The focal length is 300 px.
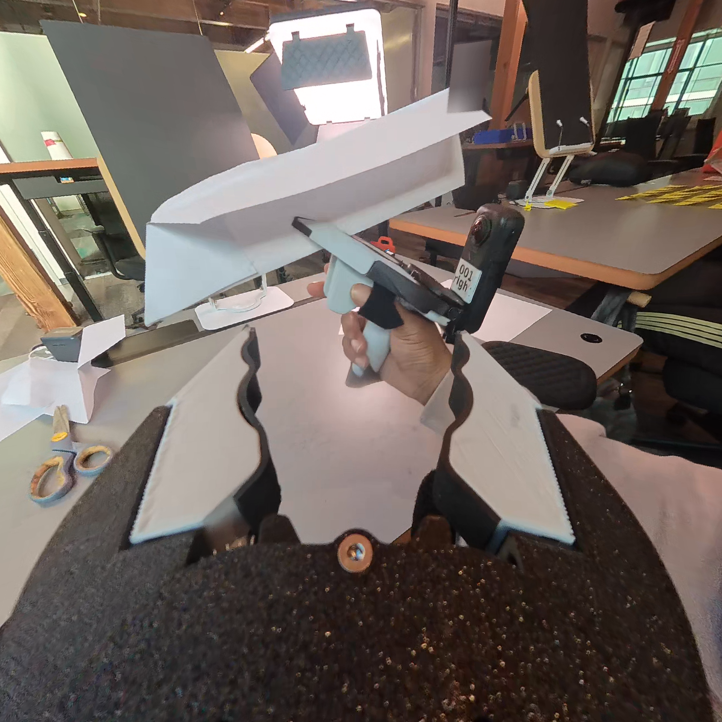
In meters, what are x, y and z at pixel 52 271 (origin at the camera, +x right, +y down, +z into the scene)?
(-3.064, -0.890, 3.005)

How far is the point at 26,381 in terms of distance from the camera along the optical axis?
1.739 feet

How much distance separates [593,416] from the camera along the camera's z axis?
2.572 feet

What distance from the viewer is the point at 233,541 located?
0.065 m

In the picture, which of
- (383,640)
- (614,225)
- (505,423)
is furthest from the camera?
(614,225)

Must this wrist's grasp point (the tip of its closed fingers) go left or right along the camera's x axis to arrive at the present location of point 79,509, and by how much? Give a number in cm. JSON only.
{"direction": "left", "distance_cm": 5.8}

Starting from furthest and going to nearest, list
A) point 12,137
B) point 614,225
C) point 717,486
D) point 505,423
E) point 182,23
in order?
point 182,23 → point 12,137 → point 614,225 → point 717,486 → point 505,423

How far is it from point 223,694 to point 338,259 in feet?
0.759

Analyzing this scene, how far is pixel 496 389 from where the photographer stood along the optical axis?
97 mm

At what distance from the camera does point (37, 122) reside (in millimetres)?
2549

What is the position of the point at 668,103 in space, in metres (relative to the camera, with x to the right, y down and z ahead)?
(4.724, -3.955, 4.655)

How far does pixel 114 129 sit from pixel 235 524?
0.802 meters

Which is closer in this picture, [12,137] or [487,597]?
[487,597]

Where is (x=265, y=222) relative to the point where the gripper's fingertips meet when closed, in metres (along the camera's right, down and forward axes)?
(-0.069, -0.084, 0.064)

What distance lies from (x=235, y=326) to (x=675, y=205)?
4.582 feet

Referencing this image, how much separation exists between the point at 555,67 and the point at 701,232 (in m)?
0.666

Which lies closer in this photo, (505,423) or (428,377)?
(505,423)

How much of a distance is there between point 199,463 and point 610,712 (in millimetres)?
80

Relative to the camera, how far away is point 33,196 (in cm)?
132.8

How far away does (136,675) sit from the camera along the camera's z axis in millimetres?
40

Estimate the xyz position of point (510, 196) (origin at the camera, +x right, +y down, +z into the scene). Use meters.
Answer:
(0.593, -0.654, 1.202)

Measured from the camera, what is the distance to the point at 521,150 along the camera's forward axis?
2.986 metres

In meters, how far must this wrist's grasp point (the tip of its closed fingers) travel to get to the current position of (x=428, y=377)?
0.152

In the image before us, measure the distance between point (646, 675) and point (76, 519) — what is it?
100 mm

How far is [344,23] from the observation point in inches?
21.31

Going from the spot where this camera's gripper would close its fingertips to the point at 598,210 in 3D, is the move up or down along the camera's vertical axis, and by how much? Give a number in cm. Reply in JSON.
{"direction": "up", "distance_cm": 46.8}
